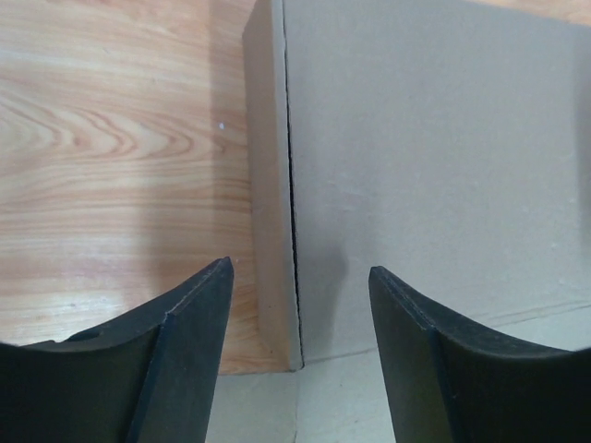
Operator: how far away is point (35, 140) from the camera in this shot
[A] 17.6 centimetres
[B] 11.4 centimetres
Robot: A
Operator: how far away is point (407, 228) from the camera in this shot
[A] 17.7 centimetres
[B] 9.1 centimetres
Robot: A
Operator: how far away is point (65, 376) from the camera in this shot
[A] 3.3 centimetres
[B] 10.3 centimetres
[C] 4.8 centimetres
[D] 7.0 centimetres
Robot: C
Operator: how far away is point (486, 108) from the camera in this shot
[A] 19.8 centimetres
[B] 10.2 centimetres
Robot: A
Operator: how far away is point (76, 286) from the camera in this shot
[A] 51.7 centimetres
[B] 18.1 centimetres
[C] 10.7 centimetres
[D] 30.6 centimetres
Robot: B
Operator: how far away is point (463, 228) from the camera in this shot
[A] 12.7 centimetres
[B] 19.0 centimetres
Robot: B
